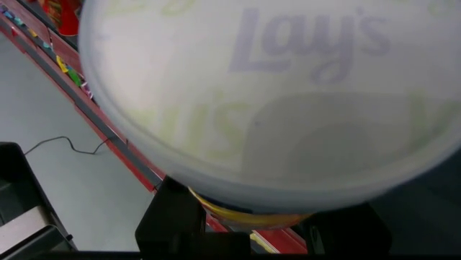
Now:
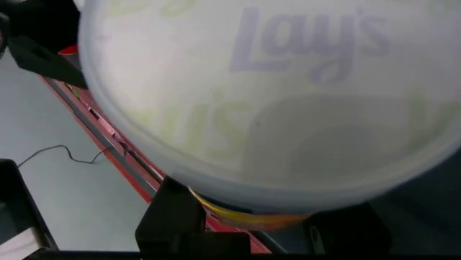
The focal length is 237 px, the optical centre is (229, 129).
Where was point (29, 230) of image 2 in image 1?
[36, 209]
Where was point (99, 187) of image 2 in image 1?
[101, 177]
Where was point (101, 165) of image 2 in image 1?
[103, 156]
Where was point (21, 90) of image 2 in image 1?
[22, 82]
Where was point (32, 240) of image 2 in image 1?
[38, 218]
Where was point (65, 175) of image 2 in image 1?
[67, 166]
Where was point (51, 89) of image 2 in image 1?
[51, 80]
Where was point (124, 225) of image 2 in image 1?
[127, 213]
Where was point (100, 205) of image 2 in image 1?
[103, 194]
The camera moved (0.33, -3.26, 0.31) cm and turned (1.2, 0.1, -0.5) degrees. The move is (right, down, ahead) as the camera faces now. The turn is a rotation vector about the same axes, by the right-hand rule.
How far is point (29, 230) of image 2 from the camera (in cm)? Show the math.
Match in image 1: (36, 209)
Lens distortion: small
Without the rotation = (36, 209) rotated by (-1.2, -0.1, 0.5) degrees = (33, 213)
Disparity in y = 213 - 230 = -17 px
Pixels from centre = 213 - 129 = 84 px
Depth = (focal length * move down - pixels from centre * move ahead) / disparity = (237 * (-3.26) - 84 * 0.31) / (-17) = (-772.62 - 26.04) / (-17) = -798.66 / (-17) = 47.0 cm
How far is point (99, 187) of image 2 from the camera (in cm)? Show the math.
Match in image 1: (101, 177)
Lens distortion: small
Without the rotation = (101, 177) rotated by (-1.2, -0.1, 0.5) degrees = (99, 181)
Disparity in y = 181 - 187 = -6 px, too small to triangulate
Depth by eye ~ 124.4 cm
